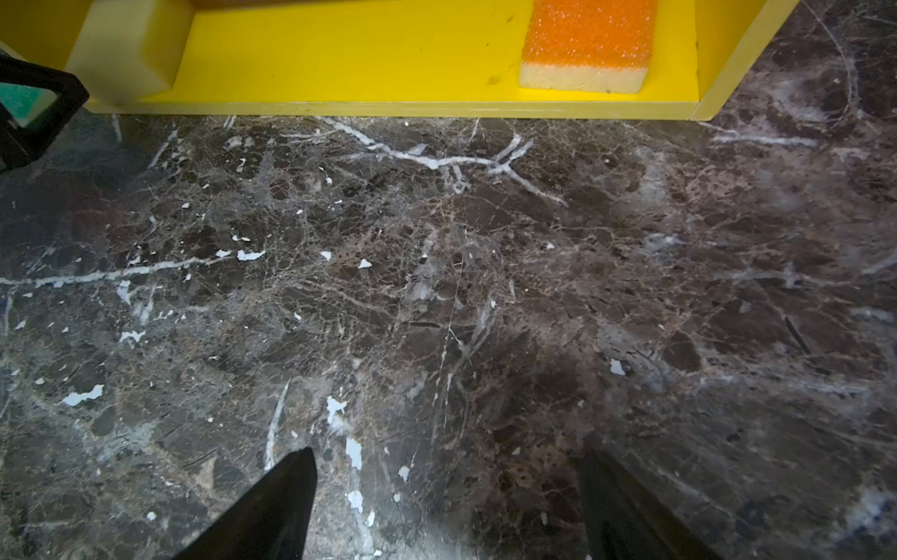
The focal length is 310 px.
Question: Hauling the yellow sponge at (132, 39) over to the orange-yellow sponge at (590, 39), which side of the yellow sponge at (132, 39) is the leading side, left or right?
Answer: right

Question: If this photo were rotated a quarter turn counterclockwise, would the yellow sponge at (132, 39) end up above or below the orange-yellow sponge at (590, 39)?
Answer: below

